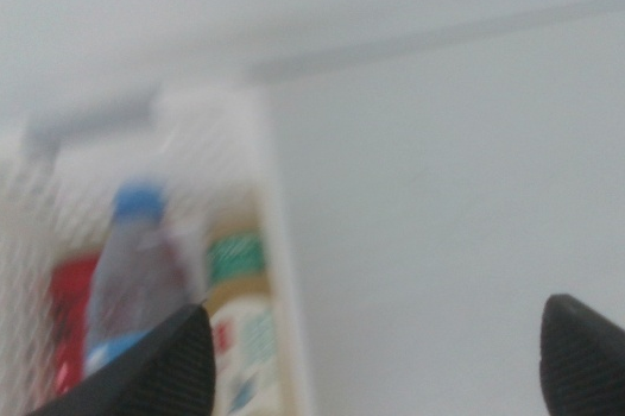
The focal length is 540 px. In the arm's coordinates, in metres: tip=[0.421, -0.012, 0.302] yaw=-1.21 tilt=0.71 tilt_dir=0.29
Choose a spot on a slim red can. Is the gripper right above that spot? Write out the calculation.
Slim red can: at (71, 315)
Going straight down, the gripper lands at: (346, 378)
Offset right in the picture ≈ -0.193 m
Offset up in the picture ≈ 0.046 m
Picture right, in the arm's axes = (cos(yaw), sin(yaw)) = (cos(-1.21), sin(-1.21)) = (0.353, -0.936)
Picture up, in the arm's axes = (-sin(yaw), cos(yaw)) = (0.936, 0.353)
Move = offset right * picture right + offset up * picture up = -0.193 * (0.353, -0.936) + 0.046 * (0.936, 0.353) = (-0.025, 0.197) m
New position = tip + move = (0.421, -0.012) + (-0.025, 0.197) = (0.396, 0.185) m
Distance to move = sqrt((-0.025)^2 + 0.197^2) = 0.199 m
Lined up (within 0.02 m)? 0.199 >= 0.02, so no
